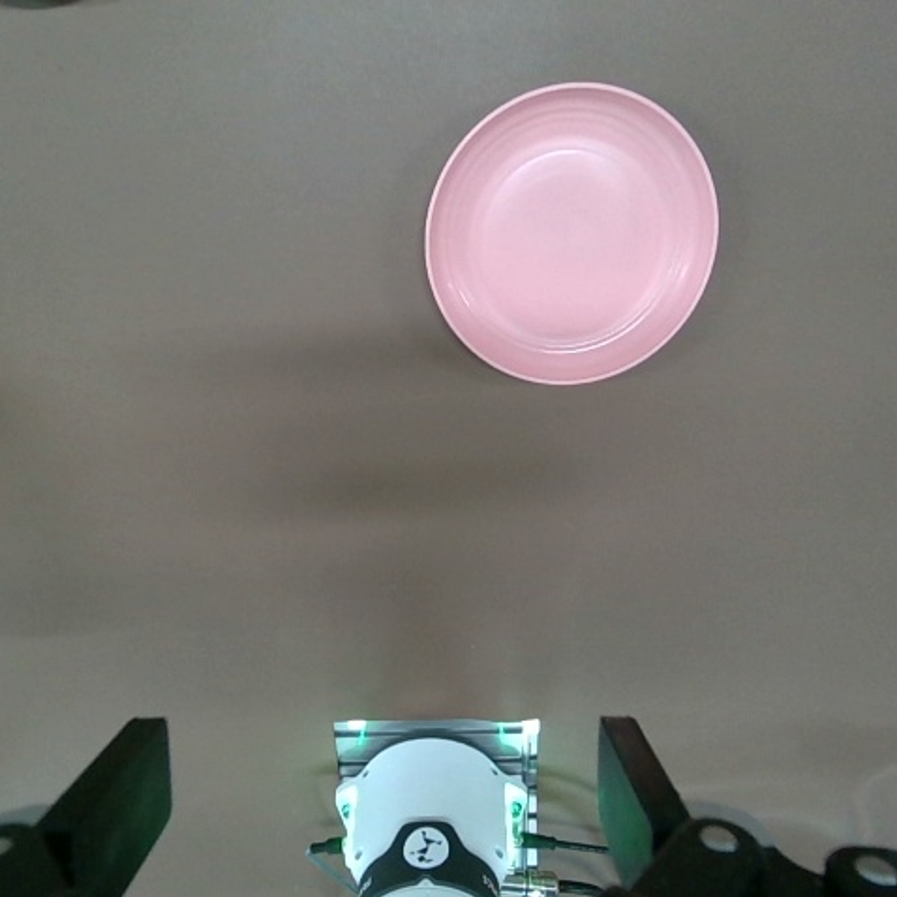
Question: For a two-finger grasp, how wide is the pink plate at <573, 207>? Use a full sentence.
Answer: Side to side, the width of the pink plate at <573, 207> is about 19.5 cm.

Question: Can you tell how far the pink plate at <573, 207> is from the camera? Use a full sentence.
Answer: Measured from the camera, the pink plate at <573, 207> is 50.2 cm away.

